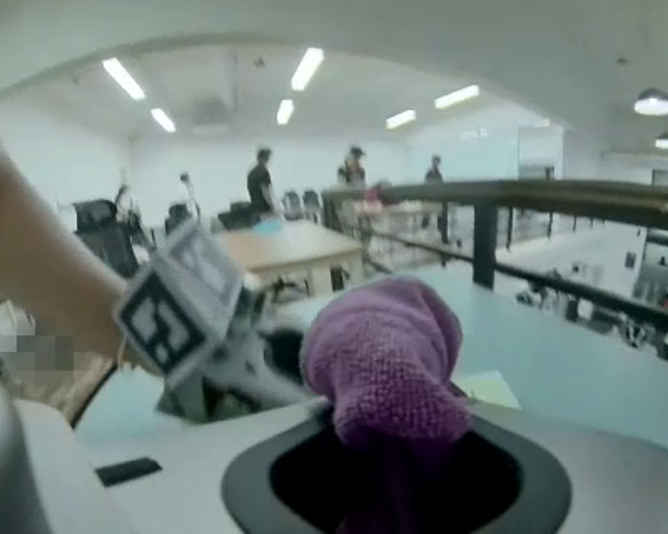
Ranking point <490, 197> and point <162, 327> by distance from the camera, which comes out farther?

Point <490, 197>.

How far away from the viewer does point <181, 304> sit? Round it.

5 inches.

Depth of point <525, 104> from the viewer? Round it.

100 inches.

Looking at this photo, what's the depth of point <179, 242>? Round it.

6 inches.

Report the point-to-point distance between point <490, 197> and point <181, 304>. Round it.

27 inches.

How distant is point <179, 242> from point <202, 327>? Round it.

2 inches.

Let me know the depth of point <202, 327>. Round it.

5 inches.

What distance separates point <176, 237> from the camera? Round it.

6 inches.

